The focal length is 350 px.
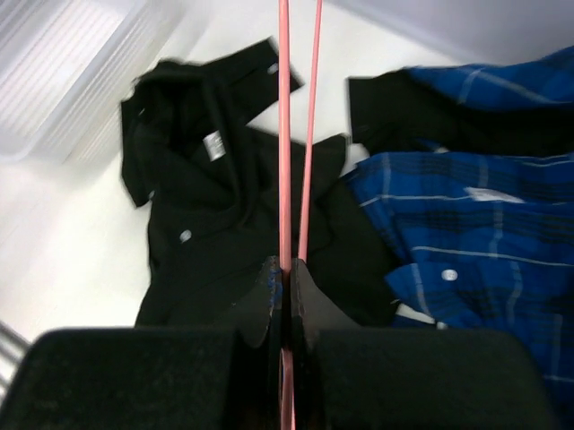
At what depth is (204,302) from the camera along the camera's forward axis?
451 mm

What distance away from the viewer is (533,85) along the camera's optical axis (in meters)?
0.405

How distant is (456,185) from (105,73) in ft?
1.636

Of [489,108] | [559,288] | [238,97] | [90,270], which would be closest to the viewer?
[559,288]

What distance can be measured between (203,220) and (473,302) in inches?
13.14

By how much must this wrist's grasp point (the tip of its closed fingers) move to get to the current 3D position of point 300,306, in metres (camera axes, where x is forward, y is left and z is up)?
(-0.058, -0.004, -0.003)

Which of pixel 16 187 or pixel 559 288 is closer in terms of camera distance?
pixel 559 288

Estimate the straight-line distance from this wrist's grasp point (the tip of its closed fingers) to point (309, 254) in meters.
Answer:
0.342

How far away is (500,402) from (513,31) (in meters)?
0.632

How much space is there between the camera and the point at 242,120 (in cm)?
45.1

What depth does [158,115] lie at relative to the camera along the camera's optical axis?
47.0 cm

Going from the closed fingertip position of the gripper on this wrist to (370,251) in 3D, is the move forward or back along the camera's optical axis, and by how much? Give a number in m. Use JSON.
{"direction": "forward", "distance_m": 0.307}

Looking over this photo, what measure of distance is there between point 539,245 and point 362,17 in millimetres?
457

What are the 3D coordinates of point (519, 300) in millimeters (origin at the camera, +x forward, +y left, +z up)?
(396, -261, -93)

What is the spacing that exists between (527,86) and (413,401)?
49.6 cm

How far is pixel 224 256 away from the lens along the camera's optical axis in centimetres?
46.8

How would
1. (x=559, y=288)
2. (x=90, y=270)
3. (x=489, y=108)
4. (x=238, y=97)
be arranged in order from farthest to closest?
(x=238, y=97) > (x=90, y=270) > (x=489, y=108) > (x=559, y=288)

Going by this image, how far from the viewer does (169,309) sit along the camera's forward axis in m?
0.456

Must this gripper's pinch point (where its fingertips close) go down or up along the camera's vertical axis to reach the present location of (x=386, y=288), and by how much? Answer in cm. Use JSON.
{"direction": "down", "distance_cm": 7.3}

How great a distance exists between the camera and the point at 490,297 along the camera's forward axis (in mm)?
382

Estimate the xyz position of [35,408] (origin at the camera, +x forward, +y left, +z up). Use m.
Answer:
(0.030, 0.022, -0.016)

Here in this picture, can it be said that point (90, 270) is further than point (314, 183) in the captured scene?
Yes

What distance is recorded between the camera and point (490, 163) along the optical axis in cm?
46.5

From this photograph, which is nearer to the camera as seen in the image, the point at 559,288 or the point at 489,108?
the point at 559,288

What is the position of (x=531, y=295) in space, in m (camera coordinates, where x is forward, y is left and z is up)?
(0.399, -0.277, -0.088)

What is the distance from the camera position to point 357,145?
539mm

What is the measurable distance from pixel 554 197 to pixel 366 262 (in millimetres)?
244
